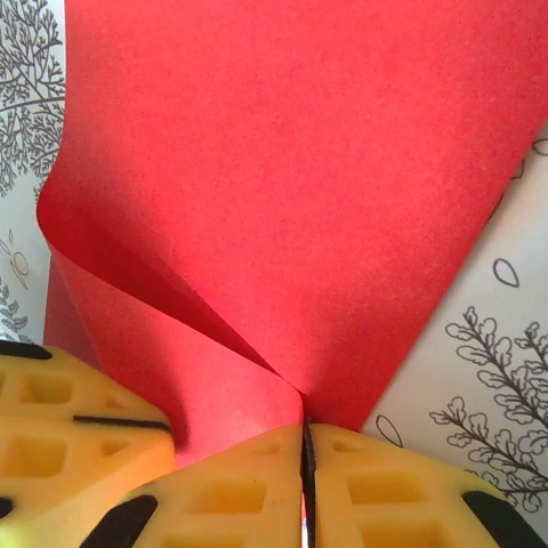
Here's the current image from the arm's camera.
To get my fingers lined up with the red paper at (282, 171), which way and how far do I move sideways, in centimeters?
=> Maybe 0.5 cm to the left.
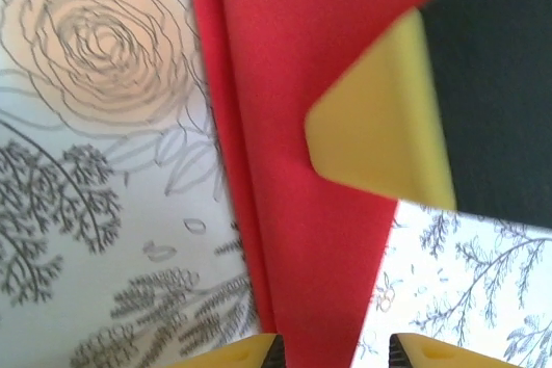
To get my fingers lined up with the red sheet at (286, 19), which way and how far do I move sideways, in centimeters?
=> Maybe 1.3 cm to the left.
